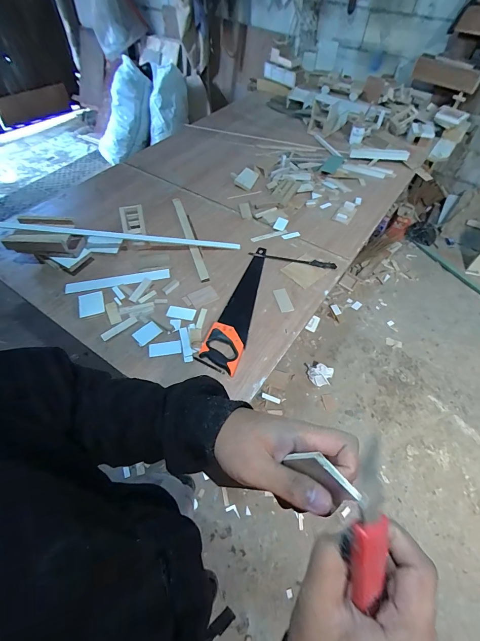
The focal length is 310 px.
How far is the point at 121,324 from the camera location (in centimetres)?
98.4

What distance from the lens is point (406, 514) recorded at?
1.333m

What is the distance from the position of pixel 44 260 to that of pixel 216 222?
2.205 ft

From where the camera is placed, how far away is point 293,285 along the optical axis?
1088mm

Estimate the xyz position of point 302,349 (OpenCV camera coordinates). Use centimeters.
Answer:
(35.8, 16.4, 180.0)

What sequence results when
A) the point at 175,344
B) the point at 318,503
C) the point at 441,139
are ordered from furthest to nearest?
1. the point at 441,139
2. the point at 175,344
3. the point at 318,503

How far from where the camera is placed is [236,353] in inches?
35.56

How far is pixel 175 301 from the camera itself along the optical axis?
104.2cm

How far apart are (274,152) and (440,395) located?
5.096 ft

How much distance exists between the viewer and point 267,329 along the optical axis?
966mm

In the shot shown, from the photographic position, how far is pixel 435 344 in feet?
6.139

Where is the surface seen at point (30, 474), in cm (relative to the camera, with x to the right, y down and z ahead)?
(-18.3, 13.4, 27.4)

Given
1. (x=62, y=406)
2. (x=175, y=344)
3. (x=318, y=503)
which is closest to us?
(x=318, y=503)

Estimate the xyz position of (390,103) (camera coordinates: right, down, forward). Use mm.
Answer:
(873, -1262, 1829)

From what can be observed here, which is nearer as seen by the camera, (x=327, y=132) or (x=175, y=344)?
(x=175, y=344)

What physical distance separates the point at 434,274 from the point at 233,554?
2087 mm

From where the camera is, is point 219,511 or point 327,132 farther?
point 327,132

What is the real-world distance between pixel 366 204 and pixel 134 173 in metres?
1.141

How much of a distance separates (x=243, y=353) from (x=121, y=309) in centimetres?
42.6

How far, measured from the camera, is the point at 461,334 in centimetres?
191.5

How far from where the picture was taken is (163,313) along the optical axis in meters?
1.008

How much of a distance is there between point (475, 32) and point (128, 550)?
2816 mm

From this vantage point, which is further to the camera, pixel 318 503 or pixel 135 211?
pixel 135 211
